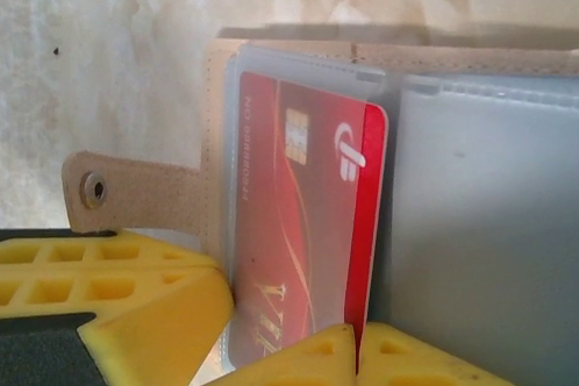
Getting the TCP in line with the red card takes 0.010 m to the left and 0.036 m up.
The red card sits 0.094 m from the camera.
